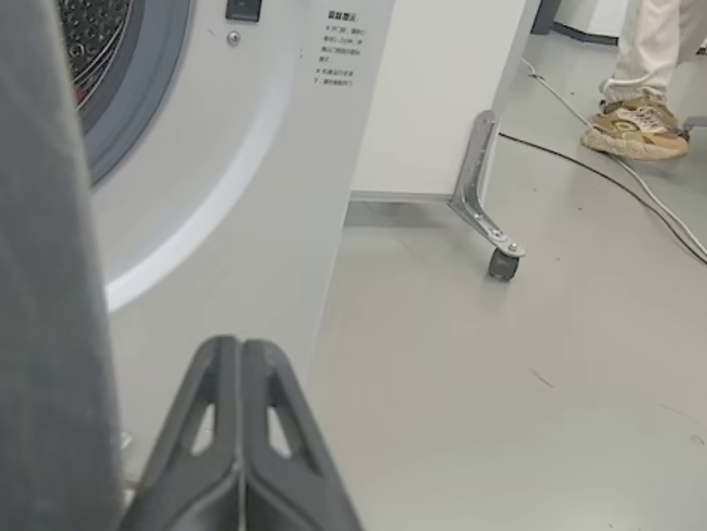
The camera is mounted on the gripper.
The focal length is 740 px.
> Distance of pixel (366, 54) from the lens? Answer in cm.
45.3 cm
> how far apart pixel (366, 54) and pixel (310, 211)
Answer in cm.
11.2 cm
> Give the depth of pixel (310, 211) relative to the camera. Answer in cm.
50.1 cm
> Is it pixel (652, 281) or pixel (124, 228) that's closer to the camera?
pixel (124, 228)
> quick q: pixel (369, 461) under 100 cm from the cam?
yes
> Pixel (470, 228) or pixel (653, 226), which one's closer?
pixel (470, 228)
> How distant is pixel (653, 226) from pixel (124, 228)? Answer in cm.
134.9 cm
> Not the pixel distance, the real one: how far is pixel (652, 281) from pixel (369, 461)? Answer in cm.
76.6 cm
